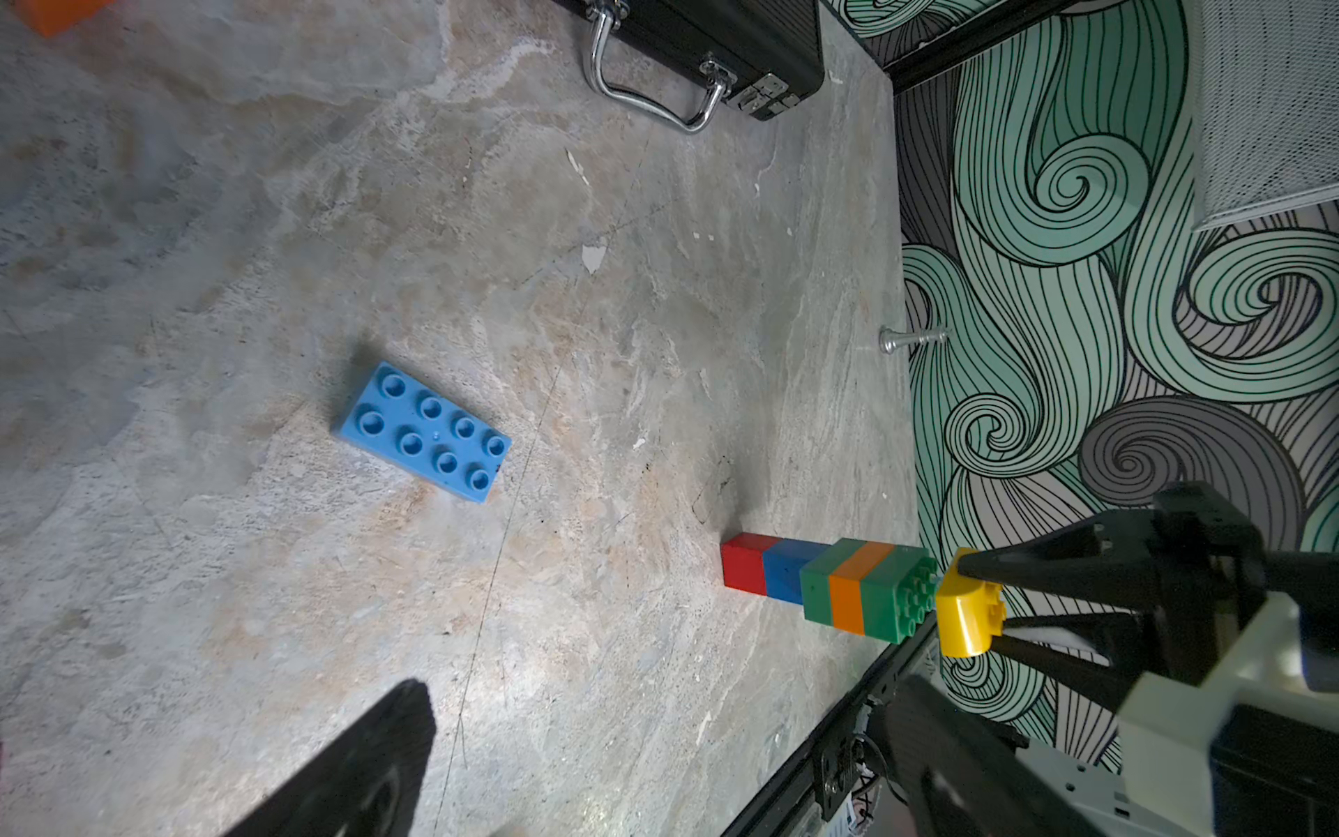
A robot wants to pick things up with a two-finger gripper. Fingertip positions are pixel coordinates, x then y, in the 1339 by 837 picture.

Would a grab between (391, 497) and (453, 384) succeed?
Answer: Yes

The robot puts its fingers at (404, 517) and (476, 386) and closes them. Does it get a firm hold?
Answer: Yes

